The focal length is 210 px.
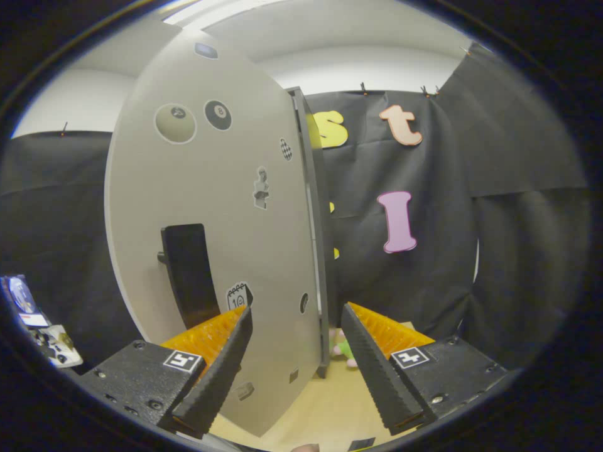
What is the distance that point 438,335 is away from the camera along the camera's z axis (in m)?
0.852

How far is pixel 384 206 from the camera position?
946mm

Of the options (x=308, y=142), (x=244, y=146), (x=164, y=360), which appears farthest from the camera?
(x=308, y=142)

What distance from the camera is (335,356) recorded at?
1.986ft

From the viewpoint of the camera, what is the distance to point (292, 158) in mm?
397

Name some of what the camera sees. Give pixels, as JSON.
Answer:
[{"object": "shoe cabinet door", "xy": [208, 207]}, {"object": "card", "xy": [23, 299]}, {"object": "white gadget", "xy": [60, 345]}, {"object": "black handle", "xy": [189, 276]}]

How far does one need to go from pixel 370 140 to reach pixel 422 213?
1.643 feet

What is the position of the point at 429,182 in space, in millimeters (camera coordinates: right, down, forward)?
(660, -258, 889)

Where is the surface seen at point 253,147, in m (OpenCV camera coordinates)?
(-0.070, -0.135, 0.281)

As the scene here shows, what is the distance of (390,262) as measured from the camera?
0.947 metres

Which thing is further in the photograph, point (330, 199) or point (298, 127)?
point (330, 199)

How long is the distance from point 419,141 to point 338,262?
868 mm

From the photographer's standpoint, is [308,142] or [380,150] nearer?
[308,142]

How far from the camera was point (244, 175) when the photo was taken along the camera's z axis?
260mm

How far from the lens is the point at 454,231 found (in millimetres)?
859

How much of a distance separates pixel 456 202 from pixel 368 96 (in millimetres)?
846

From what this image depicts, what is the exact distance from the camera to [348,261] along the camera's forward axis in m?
0.996

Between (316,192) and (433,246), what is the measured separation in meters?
0.810
